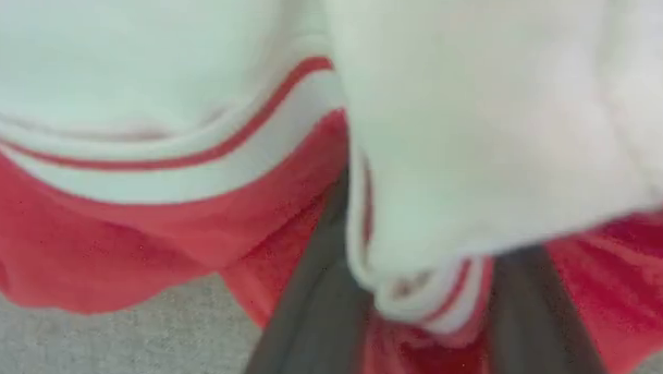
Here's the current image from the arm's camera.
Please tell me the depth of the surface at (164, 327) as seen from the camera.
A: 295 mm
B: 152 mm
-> B
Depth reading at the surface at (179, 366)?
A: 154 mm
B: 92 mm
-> A
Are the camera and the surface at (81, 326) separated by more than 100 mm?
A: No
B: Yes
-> B
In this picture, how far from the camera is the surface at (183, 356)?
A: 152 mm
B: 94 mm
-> A
